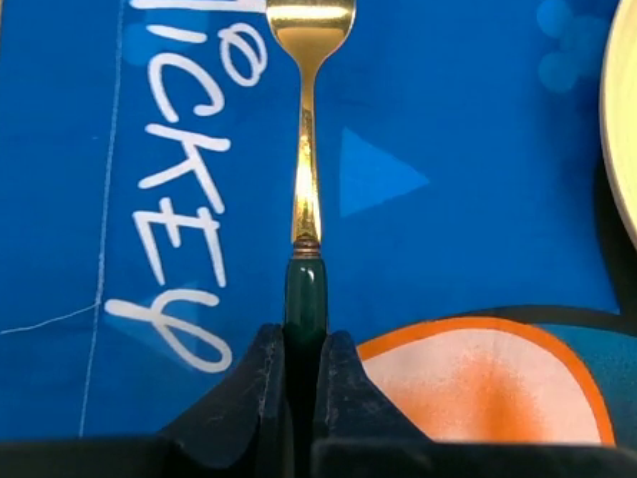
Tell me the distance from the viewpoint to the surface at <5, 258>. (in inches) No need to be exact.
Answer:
~8 inches
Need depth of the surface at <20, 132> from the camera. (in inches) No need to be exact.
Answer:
~8 inches
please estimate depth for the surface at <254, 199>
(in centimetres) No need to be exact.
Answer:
~20 centimetres
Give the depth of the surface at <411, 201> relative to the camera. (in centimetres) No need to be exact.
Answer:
~20 centimetres
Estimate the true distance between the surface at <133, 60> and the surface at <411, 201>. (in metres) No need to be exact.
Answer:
~0.11 metres
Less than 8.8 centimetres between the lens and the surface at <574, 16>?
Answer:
No
